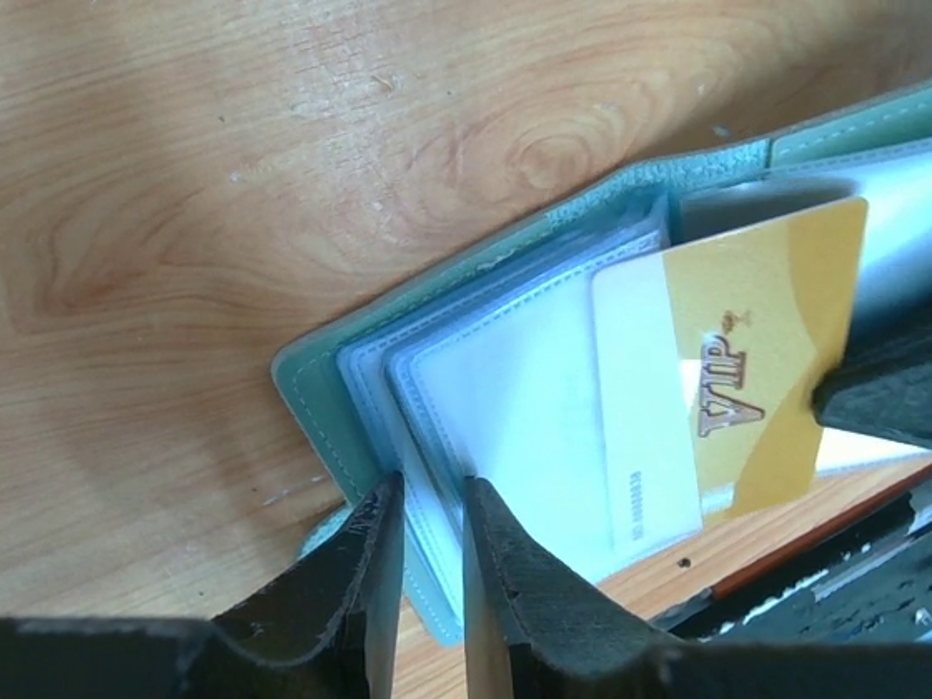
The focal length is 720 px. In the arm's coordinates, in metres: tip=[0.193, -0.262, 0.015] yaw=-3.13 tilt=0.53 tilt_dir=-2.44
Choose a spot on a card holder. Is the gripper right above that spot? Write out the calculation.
Card holder: pixel (327, 393)
Spot straight below the gripper: (430, 490)
Gap right in the image: about -0.019 m
Gap up in the image: about 0.025 m
Image right, in the arm's axes = (cos(yaw), sin(yaw)) = (cos(-3.13), sin(-3.13)) = (-1.000, -0.012)
Image up, in the arm's axes = (-sin(yaw), cos(yaw)) = (0.012, -1.000)
Move = gap right * image right + gap up * image up = -0.019 * (-1.000, -0.012) + 0.025 * (0.012, -1.000) = (0.019, -0.025) m
New position = tip + move = (0.193, -0.262) + (0.019, -0.025) = (0.212, -0.287) m
Distance to move = sqrt(0.019^2 + (-0.025)^2) = 0.031 m
Lined up (within 0.02 m)? 0.031 >= 0.02, so no
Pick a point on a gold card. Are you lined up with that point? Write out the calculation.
Gold card: pixel (766, 358)
Spot straight below the gripper: (430, 490)
Gap right in the image: about 0.071 m
Gap up in the image: about 0.024 m
Image right, in the arm's axes = (cos(yaw), sin(yaw)) = (cos(-3.13), sin(-3.13)) = (-1.000, -0.012)
Image up, in the arm's axes = (-sin(yaw), cos(yaw)) = (0.012, -1.000)
Move = gap right * image right + gap up * image up = 0.071 * (-1.000, -0.012) + 0.024 * (0.012, -1.000) = (-0.071, -0.025) m
New position = tip + move = (0.193, -0.262) + (-0.071, -0.025) = (0.122, -0.287) m
Distance to move = sqrt((-0.071)^2 + (-0.025)^2) = 0.075 m
Lined up (within 0.02 m)? 0.075 >= 0.02, so no
